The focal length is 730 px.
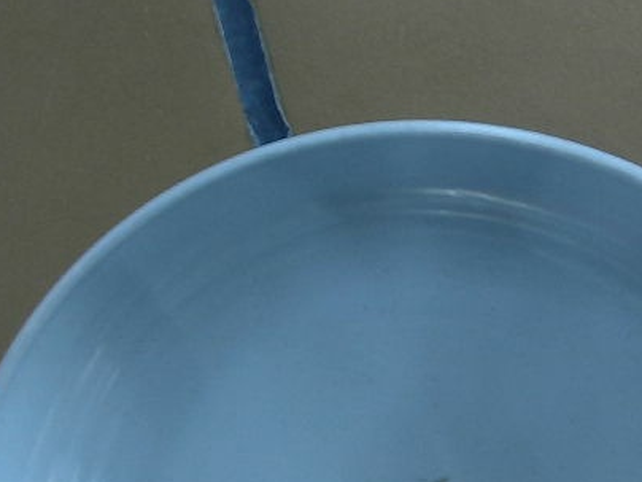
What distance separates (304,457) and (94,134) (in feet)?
0.307

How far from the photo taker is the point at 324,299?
0.544ft

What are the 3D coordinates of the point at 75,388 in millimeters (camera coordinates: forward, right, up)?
(166, -54, -33)

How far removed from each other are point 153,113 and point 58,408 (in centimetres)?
7.2

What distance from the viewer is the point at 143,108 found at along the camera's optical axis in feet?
0.601

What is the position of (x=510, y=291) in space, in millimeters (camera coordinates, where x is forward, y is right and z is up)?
(157, 41, -11)

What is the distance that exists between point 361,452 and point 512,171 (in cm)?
7.1

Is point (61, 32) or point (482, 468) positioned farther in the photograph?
point (61, 32)

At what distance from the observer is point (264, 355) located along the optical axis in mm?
169

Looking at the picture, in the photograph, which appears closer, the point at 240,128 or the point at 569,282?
the point at 569,282

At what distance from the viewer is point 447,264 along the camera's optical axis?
0.159 meters

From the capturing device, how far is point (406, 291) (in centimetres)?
16.2

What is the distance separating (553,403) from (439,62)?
8.0 centimetres

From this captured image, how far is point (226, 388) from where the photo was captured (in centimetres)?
17.0

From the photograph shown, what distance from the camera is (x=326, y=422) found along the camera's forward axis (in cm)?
16.6

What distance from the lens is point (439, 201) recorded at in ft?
0.506

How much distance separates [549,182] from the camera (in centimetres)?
14.3

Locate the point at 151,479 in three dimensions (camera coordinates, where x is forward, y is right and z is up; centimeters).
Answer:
(17.2, -3.9, -5.5)

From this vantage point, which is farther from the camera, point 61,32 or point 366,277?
point 61,32

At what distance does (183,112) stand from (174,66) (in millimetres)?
12

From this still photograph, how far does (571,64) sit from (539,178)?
35 millimetres
